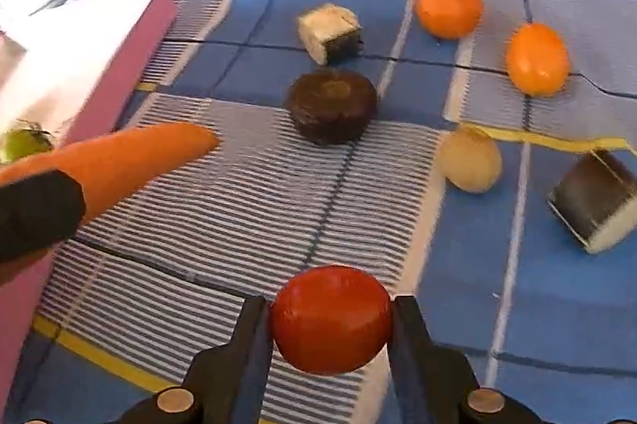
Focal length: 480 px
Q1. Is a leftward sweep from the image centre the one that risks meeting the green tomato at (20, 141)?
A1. yes

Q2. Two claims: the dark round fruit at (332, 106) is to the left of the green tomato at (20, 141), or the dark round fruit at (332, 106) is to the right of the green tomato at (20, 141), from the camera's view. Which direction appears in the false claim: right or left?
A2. left

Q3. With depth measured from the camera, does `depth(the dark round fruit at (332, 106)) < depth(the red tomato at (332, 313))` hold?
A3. no

